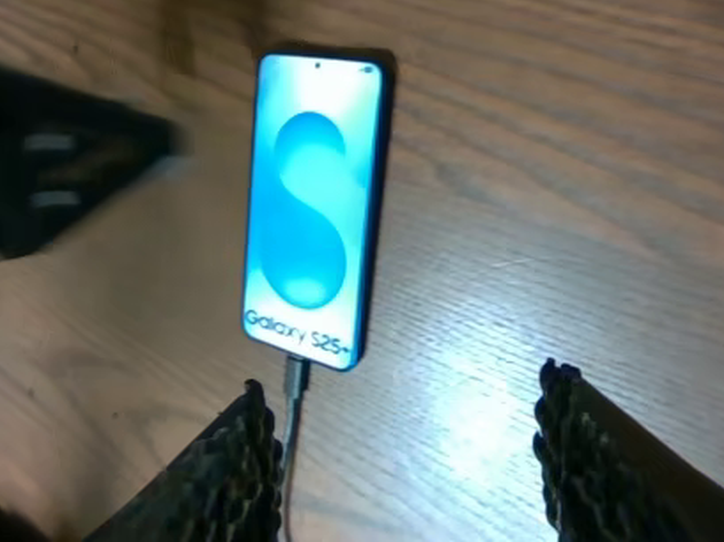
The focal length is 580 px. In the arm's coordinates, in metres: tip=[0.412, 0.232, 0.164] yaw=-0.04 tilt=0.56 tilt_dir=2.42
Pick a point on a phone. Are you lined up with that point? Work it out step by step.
Phone: at (324, 96)
Spot straight below the gripper: (561, 271)
Error right in the picture: about -0.111 m
Error up in the picture: about 0.078 m
Picture right, in the arm's axes = (cos(yaw), sin(yaw)) = (cos(-0.04), sin(-0.04)) = (0.999, -0.040)
Picture up, in the arm's axes = (-sin(yaw), cos(yaw)) = (0.040, 0.999)
Move = error right * picture right + error up * picture up = -0.111 * (0.999, -0.040) + 0.078 * (0.040, 0.999) = (-0.108, 0.082) m
New position = tip + move = (0.412, 0.232) + (-0.108, 0.082) = (0.304, 0.314) m
Length of the move = sqrt((-0.108)^2 + 0.082^2) = 0.136 m
Lined up (within 0.02 m)? 0.136 >= 0.02, so no
